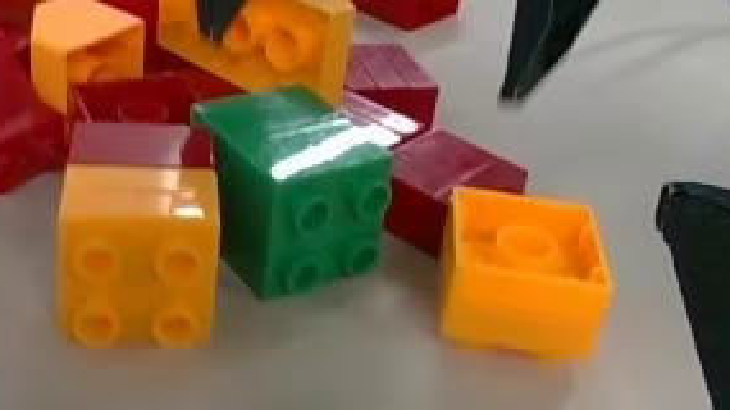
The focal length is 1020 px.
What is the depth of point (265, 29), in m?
0.273
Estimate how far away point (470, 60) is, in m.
0.353
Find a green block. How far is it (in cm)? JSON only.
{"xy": [306, 180], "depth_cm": 21.2}
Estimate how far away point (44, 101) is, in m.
0.259
